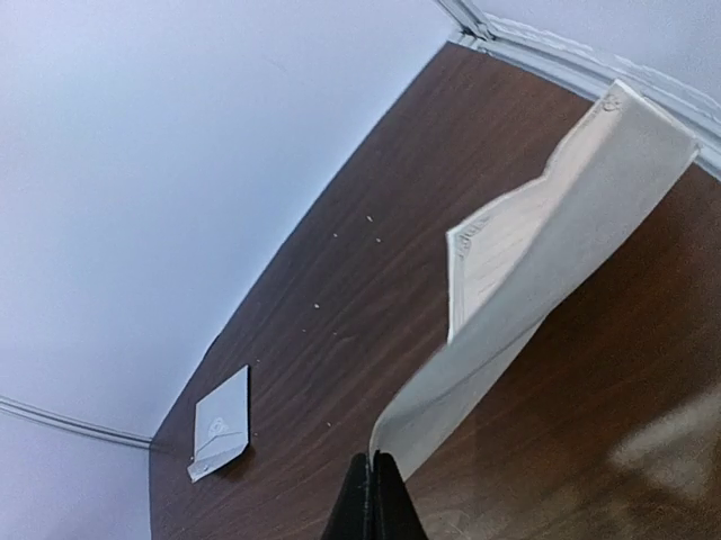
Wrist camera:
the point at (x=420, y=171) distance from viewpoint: 37 centimeters
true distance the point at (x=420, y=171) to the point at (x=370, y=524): 34 centimeters
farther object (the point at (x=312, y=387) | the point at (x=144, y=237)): the point at (x=144, y=237)
